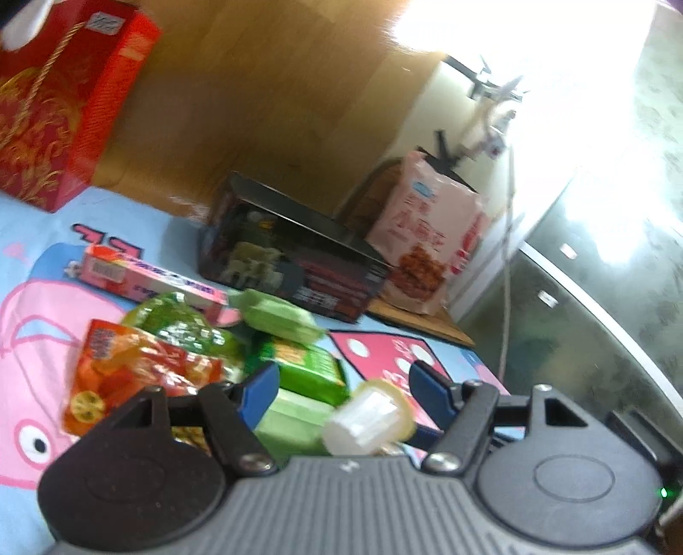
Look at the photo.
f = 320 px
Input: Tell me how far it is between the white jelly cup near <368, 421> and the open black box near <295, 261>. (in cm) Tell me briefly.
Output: Around 18.2 centimeters.
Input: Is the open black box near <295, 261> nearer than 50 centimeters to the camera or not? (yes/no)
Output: Yes.
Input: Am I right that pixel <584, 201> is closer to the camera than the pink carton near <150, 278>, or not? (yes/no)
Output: No.
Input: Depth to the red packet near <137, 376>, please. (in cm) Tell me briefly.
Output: 12.9 centimeters.
